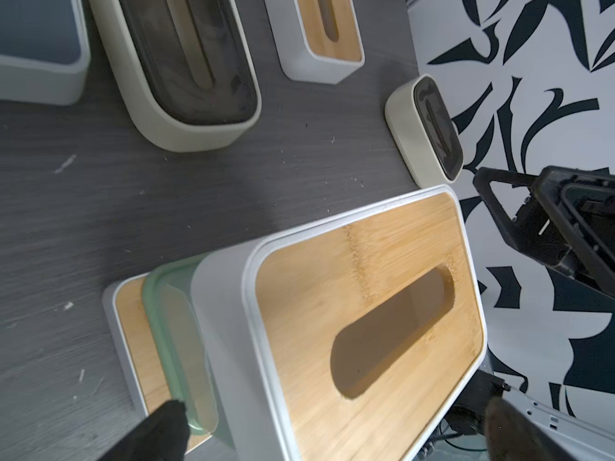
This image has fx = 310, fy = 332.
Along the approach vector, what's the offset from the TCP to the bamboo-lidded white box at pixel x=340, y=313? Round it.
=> About 2 inches.
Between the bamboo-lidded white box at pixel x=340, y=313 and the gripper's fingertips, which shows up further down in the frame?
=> The gripper's fingertips.
